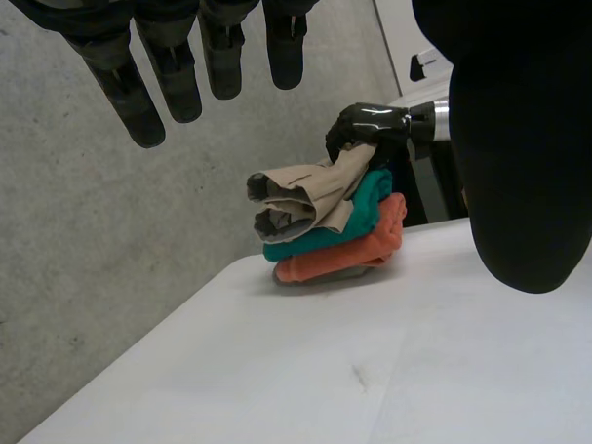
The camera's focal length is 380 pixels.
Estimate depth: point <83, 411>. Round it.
57 centimetres
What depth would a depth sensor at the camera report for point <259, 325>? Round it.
62 centimetres
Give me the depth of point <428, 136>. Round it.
60 centimetres
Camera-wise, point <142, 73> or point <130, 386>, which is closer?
Point <130, 386>
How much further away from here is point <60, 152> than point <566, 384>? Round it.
38 centimetres
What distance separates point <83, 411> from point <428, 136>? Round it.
68 centimetres
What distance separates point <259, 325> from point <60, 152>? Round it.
48 centimetres
